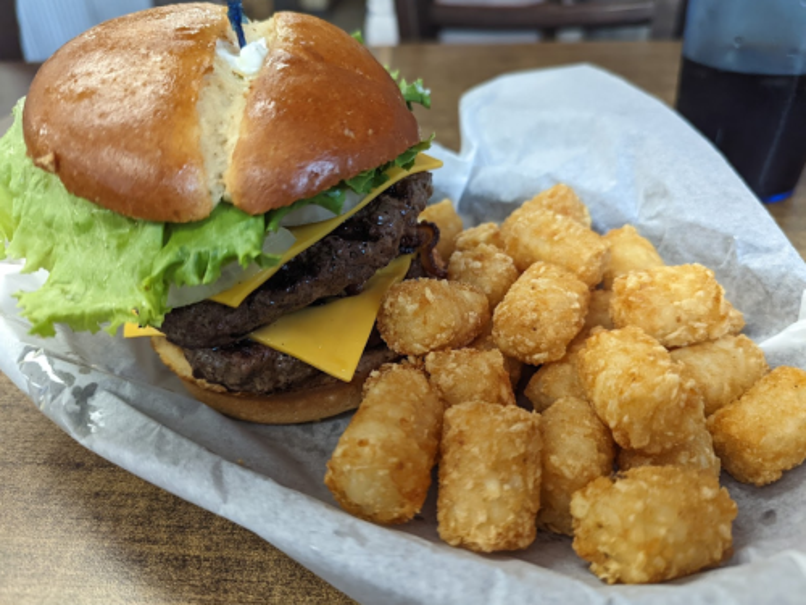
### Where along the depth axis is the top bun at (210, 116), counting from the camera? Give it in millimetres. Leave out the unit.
236

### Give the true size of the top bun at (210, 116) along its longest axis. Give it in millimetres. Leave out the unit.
102

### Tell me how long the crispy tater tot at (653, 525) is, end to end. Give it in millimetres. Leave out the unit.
38

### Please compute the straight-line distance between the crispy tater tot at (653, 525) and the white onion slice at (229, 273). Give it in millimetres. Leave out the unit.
124

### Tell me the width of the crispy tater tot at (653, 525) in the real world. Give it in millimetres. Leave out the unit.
27

